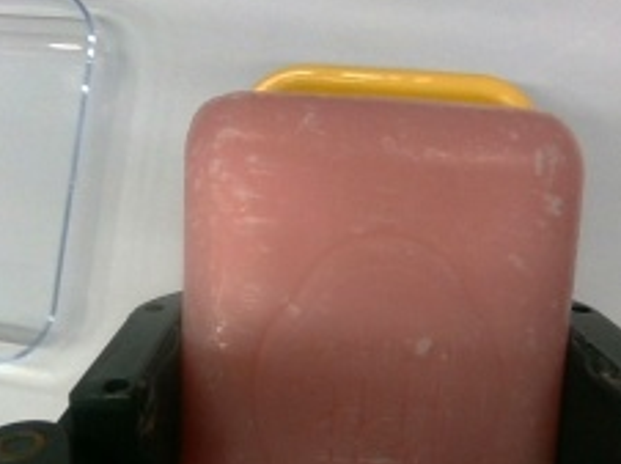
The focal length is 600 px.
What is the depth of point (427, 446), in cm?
7.0
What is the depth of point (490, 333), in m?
0.07
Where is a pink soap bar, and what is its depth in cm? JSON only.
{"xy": [383, 210], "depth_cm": 6.6}
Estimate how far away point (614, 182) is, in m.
0.20
